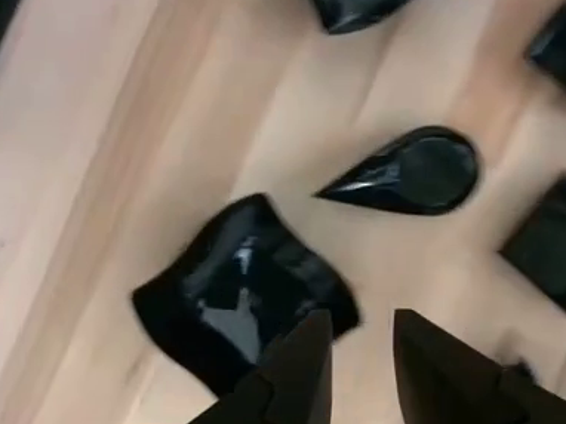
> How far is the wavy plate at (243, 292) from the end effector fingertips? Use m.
0.132 metres
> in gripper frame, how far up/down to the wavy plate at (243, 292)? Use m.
down: 0.042 metres
